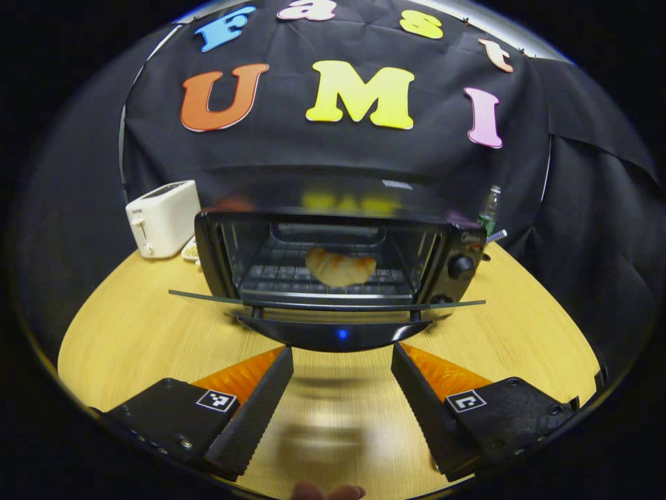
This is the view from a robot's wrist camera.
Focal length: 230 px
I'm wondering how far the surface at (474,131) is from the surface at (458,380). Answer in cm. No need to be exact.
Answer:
81 centimeters.
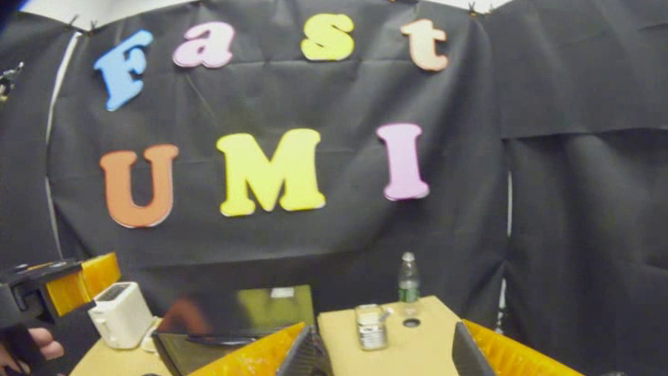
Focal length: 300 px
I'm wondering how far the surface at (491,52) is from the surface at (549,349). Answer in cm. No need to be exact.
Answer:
151 centimeters.
